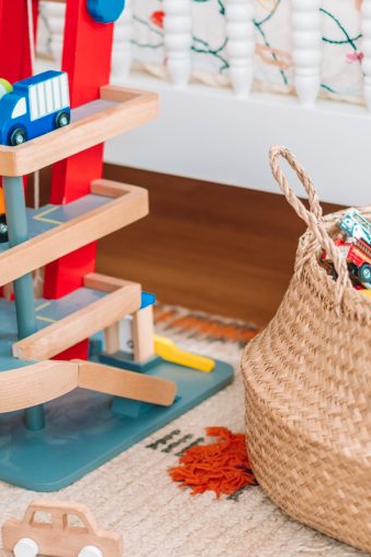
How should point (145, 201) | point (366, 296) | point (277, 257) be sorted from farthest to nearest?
point (277, 257), point (145, 201), point (366, 296)

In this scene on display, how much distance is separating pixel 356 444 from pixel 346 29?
19.6 inches

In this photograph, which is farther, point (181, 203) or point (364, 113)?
point (181, 203)

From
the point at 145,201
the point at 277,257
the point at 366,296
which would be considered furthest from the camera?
the point at 277,257

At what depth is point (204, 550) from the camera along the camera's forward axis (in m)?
1.17

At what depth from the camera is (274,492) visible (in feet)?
3.94

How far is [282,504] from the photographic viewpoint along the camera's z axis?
3.92ft

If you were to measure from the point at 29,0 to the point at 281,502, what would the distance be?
0.57 metres

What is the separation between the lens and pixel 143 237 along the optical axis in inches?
69.9

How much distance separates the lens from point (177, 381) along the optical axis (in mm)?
1468

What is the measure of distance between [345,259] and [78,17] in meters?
0.38

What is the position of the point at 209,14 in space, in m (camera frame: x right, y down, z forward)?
(0.03, -0.30, 1.48)

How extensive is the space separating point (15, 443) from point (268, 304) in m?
0.43

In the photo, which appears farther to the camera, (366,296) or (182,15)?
(182,15)

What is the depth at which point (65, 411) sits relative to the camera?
4.65 feet

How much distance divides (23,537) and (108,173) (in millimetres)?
811

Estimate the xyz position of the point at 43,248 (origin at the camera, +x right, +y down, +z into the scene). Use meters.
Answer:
(-0.14, -0.03, 1.27)

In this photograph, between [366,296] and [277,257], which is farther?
[277,257]

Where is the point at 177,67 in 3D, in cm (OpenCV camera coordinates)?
(-1, -24, 150)

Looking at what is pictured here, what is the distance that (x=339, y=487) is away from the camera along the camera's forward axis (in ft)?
3.70

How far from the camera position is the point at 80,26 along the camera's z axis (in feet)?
4.32

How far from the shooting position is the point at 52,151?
4.07 ft

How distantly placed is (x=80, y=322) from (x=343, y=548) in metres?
0.35
